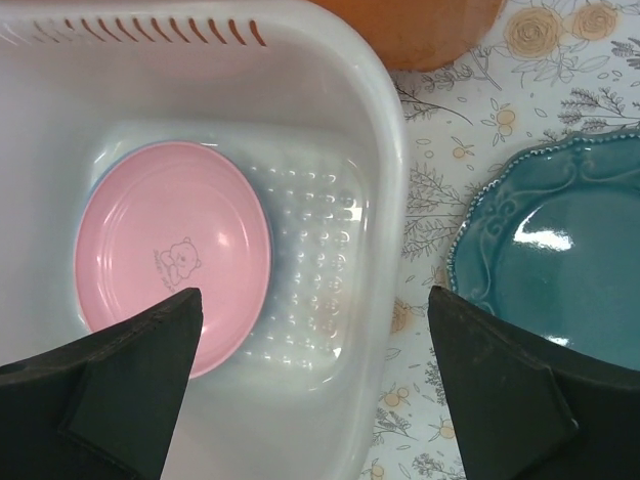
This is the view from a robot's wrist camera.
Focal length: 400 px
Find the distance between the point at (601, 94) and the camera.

approx. 288mm

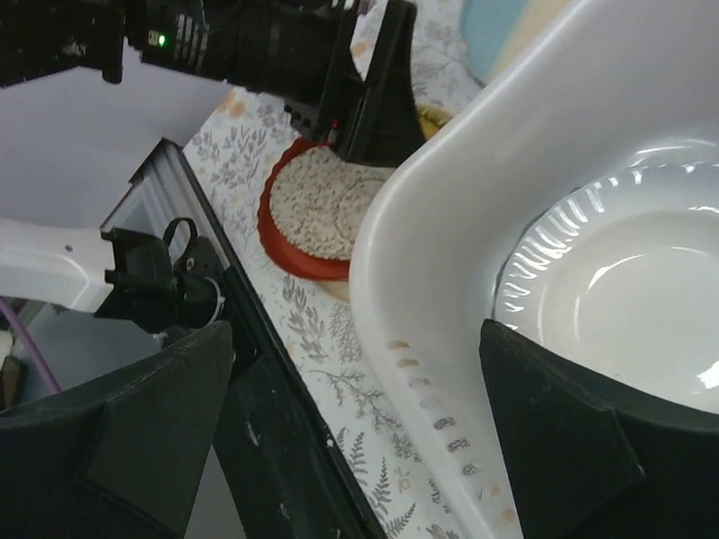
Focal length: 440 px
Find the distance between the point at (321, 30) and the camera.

approx. 271mm

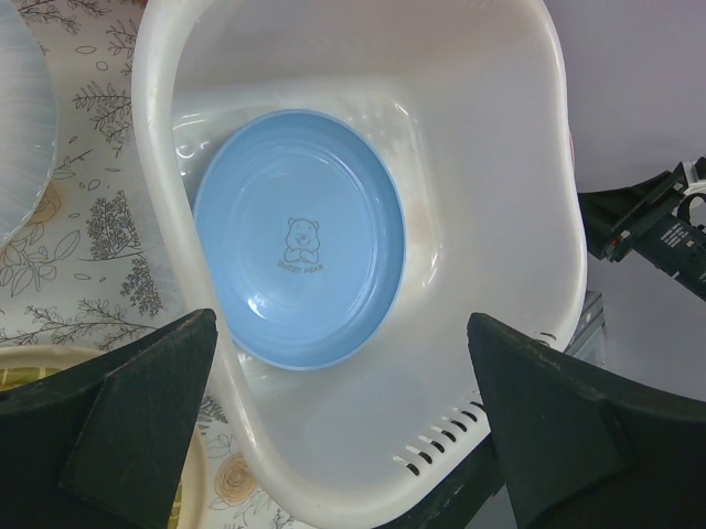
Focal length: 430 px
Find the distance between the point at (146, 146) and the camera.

approx. 150mm

